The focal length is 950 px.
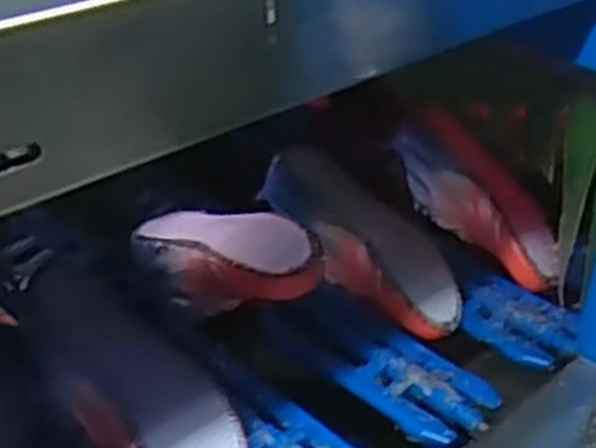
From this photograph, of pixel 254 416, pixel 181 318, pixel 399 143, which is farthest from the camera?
pixel 399 143

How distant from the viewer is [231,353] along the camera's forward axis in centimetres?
85.7

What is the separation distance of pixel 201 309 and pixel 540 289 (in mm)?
344

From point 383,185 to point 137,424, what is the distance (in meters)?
0.50

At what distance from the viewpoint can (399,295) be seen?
879 millimetres

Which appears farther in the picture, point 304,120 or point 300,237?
point 304,120

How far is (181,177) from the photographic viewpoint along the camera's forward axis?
1100 mm

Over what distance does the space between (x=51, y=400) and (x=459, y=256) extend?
0.44 metres

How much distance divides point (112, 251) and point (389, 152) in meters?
0.34

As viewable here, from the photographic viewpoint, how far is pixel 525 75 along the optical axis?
81.7 cm

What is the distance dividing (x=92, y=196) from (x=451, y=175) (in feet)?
1.31

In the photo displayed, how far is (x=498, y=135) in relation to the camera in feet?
2.87

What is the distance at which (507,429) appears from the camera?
74.3cm

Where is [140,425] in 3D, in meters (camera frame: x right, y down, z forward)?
(-0.114, 0.146, 0.697)

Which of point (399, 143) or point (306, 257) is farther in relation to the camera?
point (399, 143)

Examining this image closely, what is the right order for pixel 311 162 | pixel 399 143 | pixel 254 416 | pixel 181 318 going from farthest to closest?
pixel 399 143, pixel 311 162, pixel 181 318, pixel 254 416

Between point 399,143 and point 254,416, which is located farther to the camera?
point 399,143

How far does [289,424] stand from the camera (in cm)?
77.3

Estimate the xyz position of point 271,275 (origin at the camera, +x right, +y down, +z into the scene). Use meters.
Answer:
(-0.021, 0.041, 0.750)

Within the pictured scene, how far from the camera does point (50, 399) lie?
74.4 cm

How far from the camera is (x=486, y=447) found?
28.75 inches

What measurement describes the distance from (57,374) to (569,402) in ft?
1.33

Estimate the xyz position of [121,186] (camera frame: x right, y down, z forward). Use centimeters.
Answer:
(-19.8, -4.2, 108.4)
